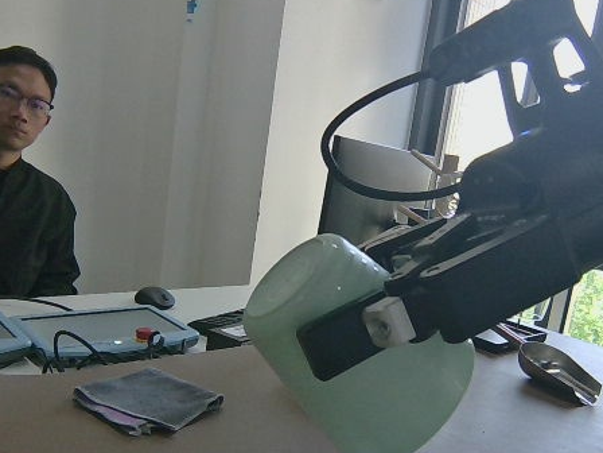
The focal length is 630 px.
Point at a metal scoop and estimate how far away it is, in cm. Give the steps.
Position in the image: (544, 361)
Edges: (521, 346), (597, 400)
Apparent size = sqrt((597 - 521)**2 + (400 - 346)**2) = 93 px
True size ~ 15.5 cm
Distance from the camera = focal length * true size / apparent size = 630 * 15.5 / 93 = 105.0 cm
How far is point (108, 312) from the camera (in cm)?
130.5
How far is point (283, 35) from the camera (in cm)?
249.5
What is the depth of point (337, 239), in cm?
27.8
